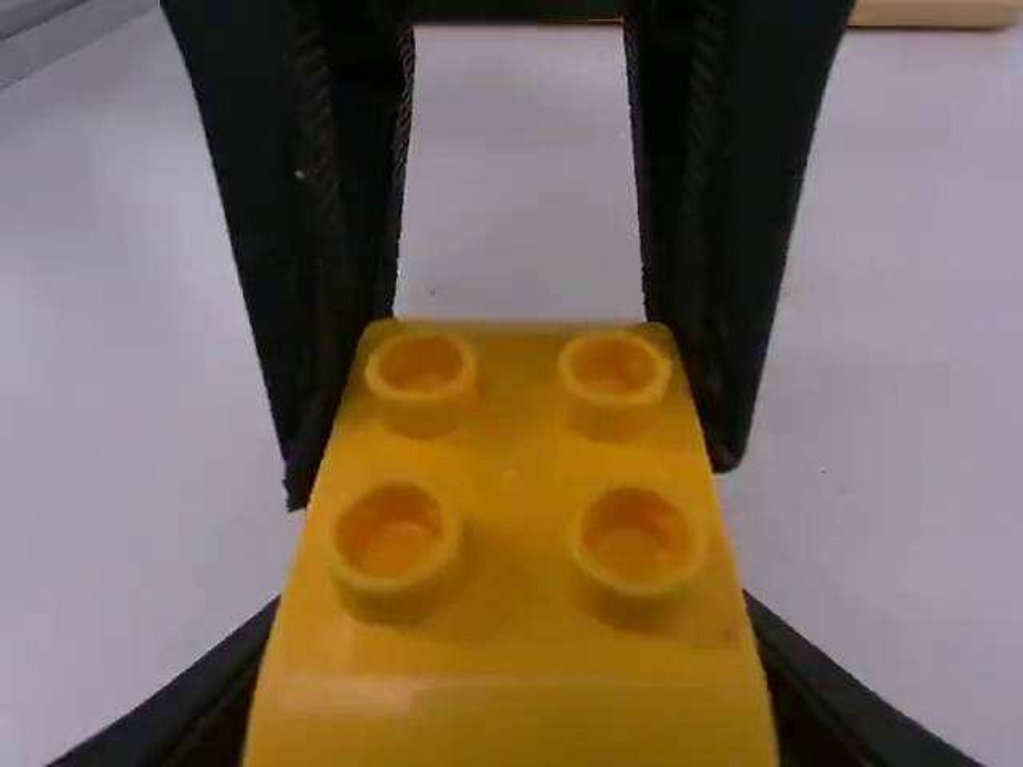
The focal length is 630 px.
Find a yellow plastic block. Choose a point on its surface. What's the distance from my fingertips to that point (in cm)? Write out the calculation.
Where the fingertips would meet: at (517, 620), depth ~ 9.5 cm
Yellow plastic block: at (513, 592), depth ~ 4.9 cm
Ahead = object depth - fingertip depth = 4.9 - 9.5 = -4.6 cm
Right of the fingertips ~ -0.1 cm
Down from the fingertips ~ -1.9 cm
Straight-line distance = sqrt(ahead**2 + right**2 + down**2) = sqrt((-4.6)**2 + (-0.1)**2 + (-1.9)**2) = 5.0 cm
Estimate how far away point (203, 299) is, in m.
0.175
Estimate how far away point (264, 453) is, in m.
0.136
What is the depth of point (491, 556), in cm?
5.1
